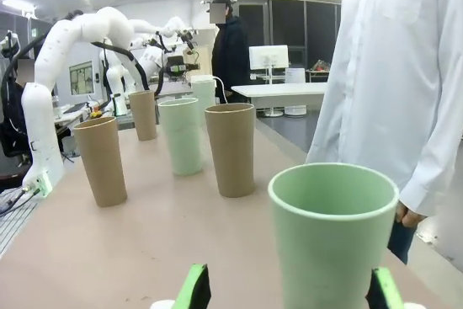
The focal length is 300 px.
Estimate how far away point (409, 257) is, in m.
1.668
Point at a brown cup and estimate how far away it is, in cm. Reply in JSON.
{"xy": [96, 135], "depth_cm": 46.5}
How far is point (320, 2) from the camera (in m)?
5.999
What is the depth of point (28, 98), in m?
0.737
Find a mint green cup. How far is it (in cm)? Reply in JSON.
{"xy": [318, 219], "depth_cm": 16.7}
